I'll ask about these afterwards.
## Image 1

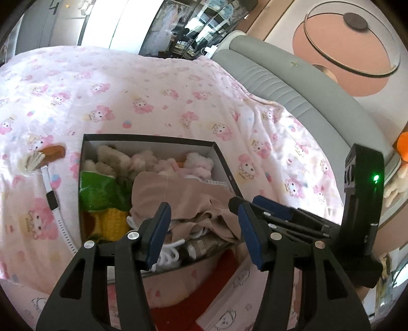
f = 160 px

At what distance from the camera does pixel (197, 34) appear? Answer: ~1454 mm
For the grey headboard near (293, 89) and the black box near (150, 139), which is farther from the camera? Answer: the grey headboard
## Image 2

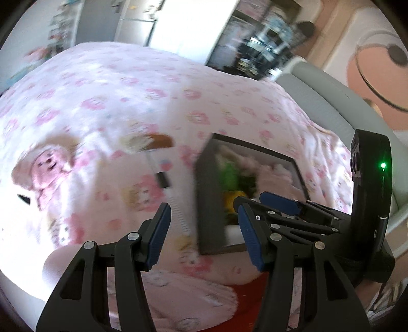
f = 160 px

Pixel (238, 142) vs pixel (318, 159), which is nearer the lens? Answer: pixel (238, 142)
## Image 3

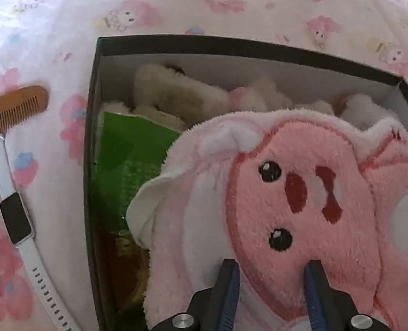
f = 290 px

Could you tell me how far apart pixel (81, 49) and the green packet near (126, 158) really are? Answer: ~257 mm
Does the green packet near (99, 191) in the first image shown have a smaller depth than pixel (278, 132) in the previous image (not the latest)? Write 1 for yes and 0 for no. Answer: 1
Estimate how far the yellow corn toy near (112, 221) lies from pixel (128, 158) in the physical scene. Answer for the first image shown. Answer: ~118 mm
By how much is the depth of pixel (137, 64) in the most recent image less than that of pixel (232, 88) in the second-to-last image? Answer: 722 mm
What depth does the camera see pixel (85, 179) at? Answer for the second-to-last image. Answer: ~256 mm
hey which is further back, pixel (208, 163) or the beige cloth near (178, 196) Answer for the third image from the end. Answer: pixel (208, 163)
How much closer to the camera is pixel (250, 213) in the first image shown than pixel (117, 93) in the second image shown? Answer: 356 mm
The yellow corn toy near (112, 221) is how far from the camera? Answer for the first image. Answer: ~181 mm
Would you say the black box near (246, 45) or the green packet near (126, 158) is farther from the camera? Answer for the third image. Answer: the black box
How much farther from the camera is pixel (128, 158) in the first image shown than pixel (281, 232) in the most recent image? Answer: 138 mm
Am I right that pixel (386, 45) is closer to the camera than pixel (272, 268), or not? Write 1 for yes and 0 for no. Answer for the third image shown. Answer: 0
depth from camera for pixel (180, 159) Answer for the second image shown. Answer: ~393 mm
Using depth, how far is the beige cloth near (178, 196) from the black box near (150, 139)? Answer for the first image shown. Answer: ~141 mm
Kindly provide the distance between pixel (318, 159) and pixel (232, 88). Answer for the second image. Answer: ~669 mm
